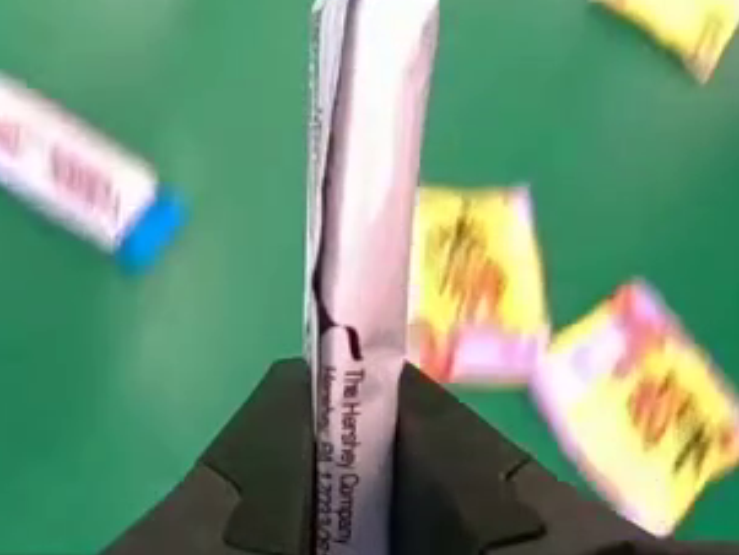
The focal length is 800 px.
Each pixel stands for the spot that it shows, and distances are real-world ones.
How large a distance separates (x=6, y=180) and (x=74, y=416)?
0.284 ft

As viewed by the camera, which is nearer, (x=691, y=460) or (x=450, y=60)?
(x=691, y=460)

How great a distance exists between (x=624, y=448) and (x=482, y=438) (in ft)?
0.832

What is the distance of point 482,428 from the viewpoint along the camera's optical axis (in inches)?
3.31

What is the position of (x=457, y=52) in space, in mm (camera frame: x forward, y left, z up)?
(384, -41, 107)

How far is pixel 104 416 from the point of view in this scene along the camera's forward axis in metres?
0.249

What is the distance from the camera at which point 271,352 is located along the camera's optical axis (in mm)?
283

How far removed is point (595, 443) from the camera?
1.032ft

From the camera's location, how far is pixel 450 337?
0.304 m

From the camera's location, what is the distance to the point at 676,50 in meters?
0.451

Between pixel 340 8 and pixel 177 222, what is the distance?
0.215 meters

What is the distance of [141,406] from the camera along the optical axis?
25.6 centimetres

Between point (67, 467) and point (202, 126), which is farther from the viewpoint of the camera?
point (202, 126)

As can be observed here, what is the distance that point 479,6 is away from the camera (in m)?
0.404

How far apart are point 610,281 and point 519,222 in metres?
0.053

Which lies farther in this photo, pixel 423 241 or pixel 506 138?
pixel 506 138

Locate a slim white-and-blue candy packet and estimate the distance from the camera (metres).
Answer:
(364, 109), 0.081 metres

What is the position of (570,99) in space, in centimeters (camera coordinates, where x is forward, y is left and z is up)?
(40.1, -9.7, 8.7)
